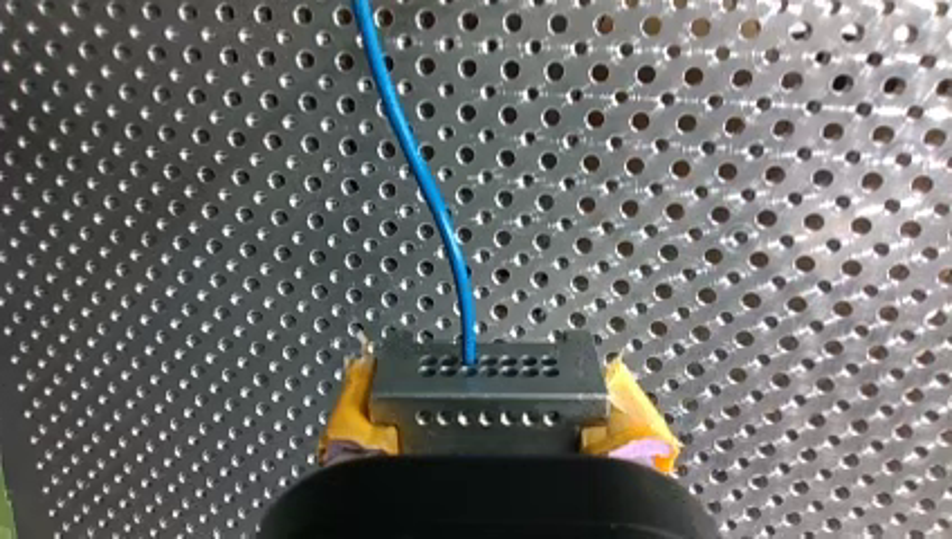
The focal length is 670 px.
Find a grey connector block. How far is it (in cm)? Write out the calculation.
Location: (510, 405)
Endpoints: (371, 393), (605, 393)
Size in pixels = 605 - 371 = 234 px
True size ≈ 4.3 cm
Distance = focal length · true size / size in pixels = 670 · 4.3 / 234 = 12.3 cm
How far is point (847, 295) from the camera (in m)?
0.312
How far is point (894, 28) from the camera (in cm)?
27.2
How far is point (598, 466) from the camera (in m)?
0.089
